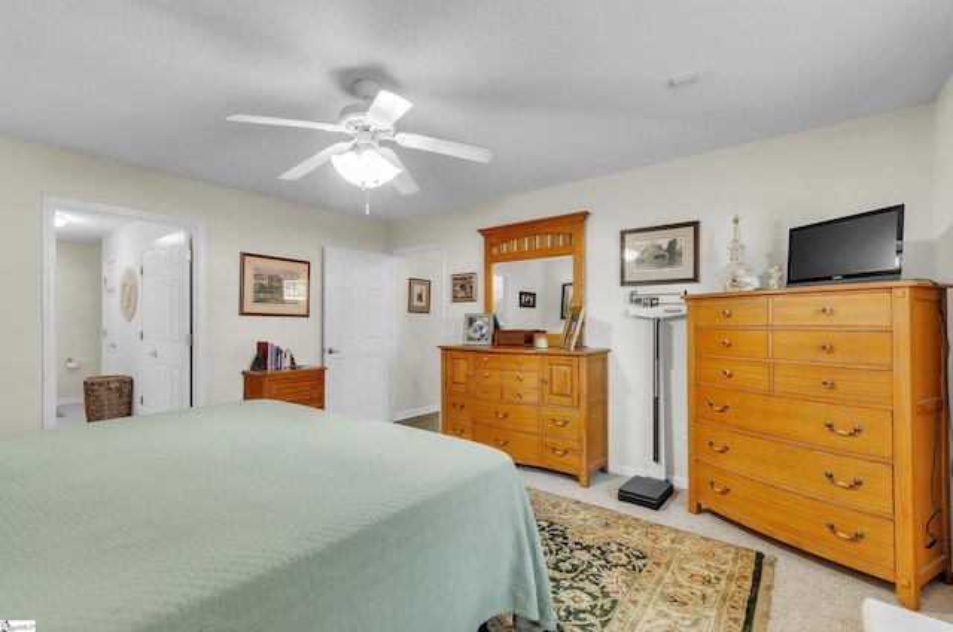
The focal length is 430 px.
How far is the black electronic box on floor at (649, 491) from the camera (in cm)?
300.3
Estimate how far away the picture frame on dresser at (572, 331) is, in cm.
366.4
